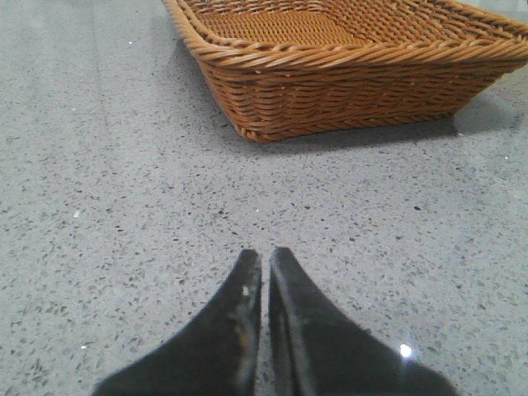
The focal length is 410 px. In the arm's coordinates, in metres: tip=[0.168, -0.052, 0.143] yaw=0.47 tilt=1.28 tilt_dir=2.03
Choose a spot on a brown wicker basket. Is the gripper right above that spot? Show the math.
Brown wicker basket: pixel (292, 68)
Going straight down, the gripper lands at: (251, 368)
Gap right in the picture ≈ 0.012 m
Gap up in the picture ≈ 0.125 m
Picture right, in the arm's axes = (cos(yaw), sin(yaw)) = (cos(0.47), sin(0.47)) = (0.892, 0.453)
Picture up, in the arm's axes = (-sin(yaw), cos(yaw)) = (-0.453, 0.892)
Move = gap right · picture right + gap up · picture up = 0.012 · (0.892, 0.453) + 0.125 · (-0.453, 0.892) = (-0.046, 0.117) m
Goal = tip + move = (0.168, -0.052) + (-0.046, 0.117) = (0.122, 0.065) m
Distance to move = √((-0.046)² + 0.117²) = 0.126 m
Lined up (within 0.02 m)? 0.126 ≥ 0.02, so no
